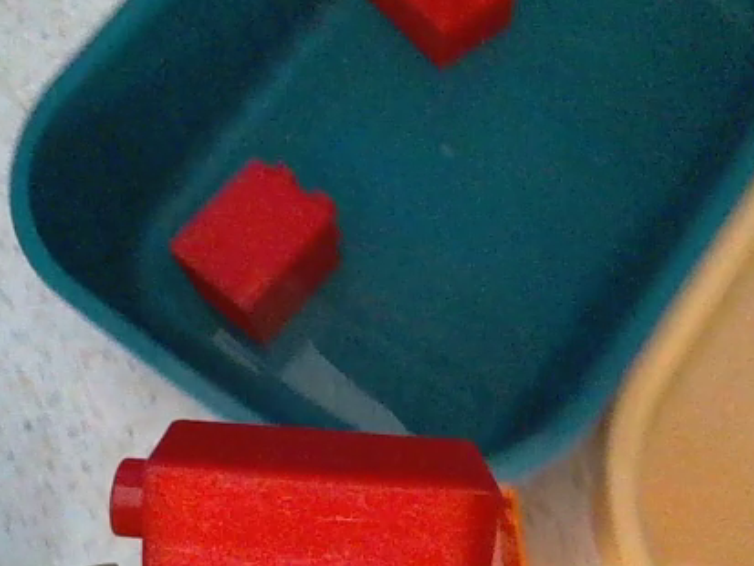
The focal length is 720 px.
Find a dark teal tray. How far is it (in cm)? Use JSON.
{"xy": [530, 192], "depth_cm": 23.4}
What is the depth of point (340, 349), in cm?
22.6
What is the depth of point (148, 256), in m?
0.244
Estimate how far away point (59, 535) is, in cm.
22.2
